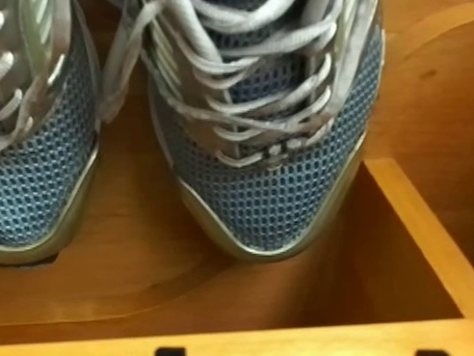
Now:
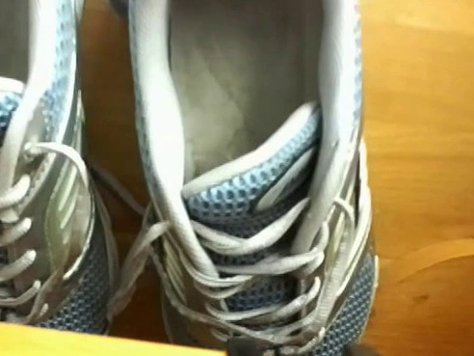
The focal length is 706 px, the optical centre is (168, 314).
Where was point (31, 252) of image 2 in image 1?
[8, 54]
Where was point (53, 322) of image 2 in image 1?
[40, 138]
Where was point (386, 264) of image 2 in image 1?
[392, 39]
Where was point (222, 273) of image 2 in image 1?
[225, 57]
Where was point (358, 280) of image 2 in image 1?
[367, 56]
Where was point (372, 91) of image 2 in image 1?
out of view
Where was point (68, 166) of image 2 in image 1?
out of view
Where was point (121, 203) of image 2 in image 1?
out of view
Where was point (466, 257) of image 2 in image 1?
out of view
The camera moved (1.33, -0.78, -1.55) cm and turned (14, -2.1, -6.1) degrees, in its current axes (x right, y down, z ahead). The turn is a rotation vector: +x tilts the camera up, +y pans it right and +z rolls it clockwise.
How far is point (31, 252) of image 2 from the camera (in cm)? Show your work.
Same point in image 1: (8, 54)
Lens distortion: small
Corrected for the turn = (8, 54) rotated by (-14, 2.1, 6.1) degrees = (61, 225)
Disparity in x = 61 - 31 = 30 px
Pixels from centre = 61 - 168 = -107 px
Depth = (focal length · move right - pixels from centre · move ahead) / disparity = (706 · 1.33 - (-107) · (-1.55)) / 30 = (938.98 - 165.85) / 30 = 773.13 / 30 = 25.8 cm
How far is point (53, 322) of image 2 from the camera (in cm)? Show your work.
Same point in image 1: (40, 138)
Lens distortion: small
Corrected for the turn = (40, 138) rotated by (-14, 2.1, 6.1) degrees = (80, 304)
Disparity in x = 80 - 53 = 27 px
Pixels from centre = 80 - 168 = -88 px
Depth = (focal length · move right - pixels from centre · move ahead) / disparity = (706 · 1.33 - (-88) · (-1.55)) / 27 = (938.98 - 136.4) / 27 = 802.58 / 27 = 29.7 cm
